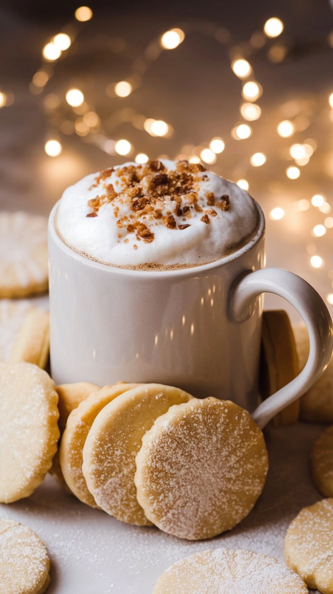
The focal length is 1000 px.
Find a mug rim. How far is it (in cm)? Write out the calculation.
Location: (155, 272)
Edges: (53, 241), (247, 251)
Size in the image = sqrt((247 - 53)^2 + (251 - 241)^2) = 194 px
Actual size: about 7.7 cm
Depth = focal length * actual size / size in the image = 1000 * 7.7 / 194 = 39.7 cm
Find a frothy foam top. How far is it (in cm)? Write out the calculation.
Location: (156, 214)
Edges: (56, 218), (258, 214)
Size in the image = sqrt((258 - 56)^2 + (218 - 214)^2) = 202 px
Actual size: about 8.2 cm
Depth = focal length * actual size / size in the image = 1000 * 8.2 / 202 = 40.6 cm
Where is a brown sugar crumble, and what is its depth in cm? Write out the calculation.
Location: (155, 196)
Edges: (88, 201), (226, 195)
Size in the image = sqrt((226 - 88)^2 + (201 - 195)^2) = 138 px
Actual size: about 5.8 cm
Depth = focal length * actual size / size in the image = 1000 * 5.8 / 138 = 42.0 cm
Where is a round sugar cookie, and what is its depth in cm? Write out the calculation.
Location: (201, 468)
Edges: (164, 531), (237, 405)
Size in the image = sqrt((237 - 164)^2 + (531 - 405)^2) = 146 px
Actual size: about 5.9 cm
Depth = focal length * actual size / size in the image = 1000 * 5.9 / 146 = 40.4 cm
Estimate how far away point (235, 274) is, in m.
0.400
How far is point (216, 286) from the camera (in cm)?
39.6
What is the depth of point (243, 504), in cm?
41.2
